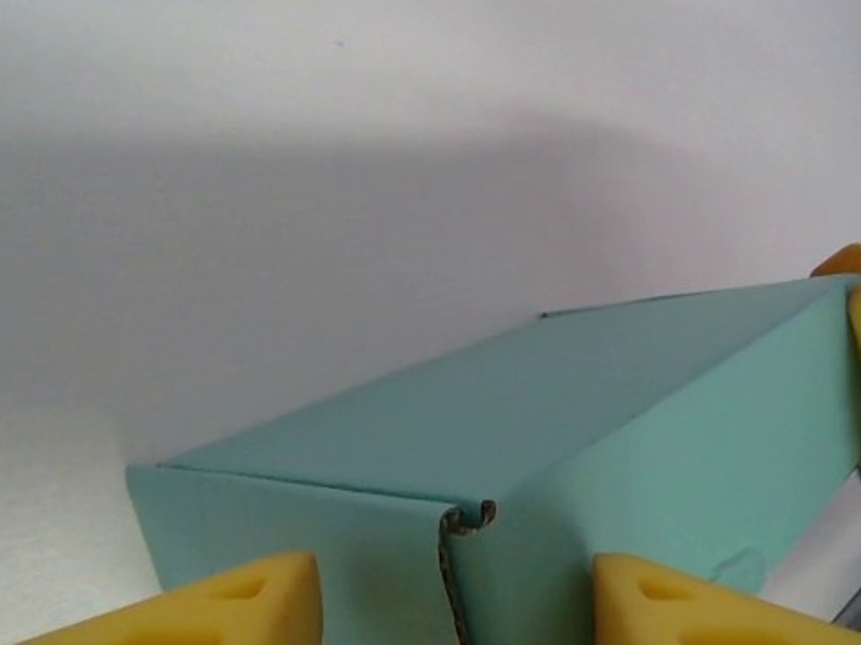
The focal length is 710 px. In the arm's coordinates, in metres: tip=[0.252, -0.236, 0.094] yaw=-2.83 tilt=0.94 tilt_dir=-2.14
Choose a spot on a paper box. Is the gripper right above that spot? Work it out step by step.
Paper box: pixel (682, 433)
Going straight down, the gripper lands at: (463, 589)
Gap right in the picture ≈ 0.036 m
Gap up in the picture ≈ 0.019 m
Picture right, in the arm's axes = (cos(yaw), sin(yaw)) = (cos(-2.83), sin(-2.83)) = (-0.952, -0.307)
Picture up, in the arm's axes = (-sin(yaw), cos(yaw)) = (0.307, -0.952)
Move = gap right * picture right + gap up * picture up = 0.036 * (-0.952, -0.307) + 0.019 * (0.307, -0.952) = (-0.028, -0.029) m
New position = tip + move = (0.252, -0.236) + (-0.028, -0.029) = (0.224, -0.265) m
Distance to move = sqrt((-0.028)^2 + (-0.029)^2) = 0.040 m
Lined up (within 0.02 m)? 0.040 >= 0.02, so no
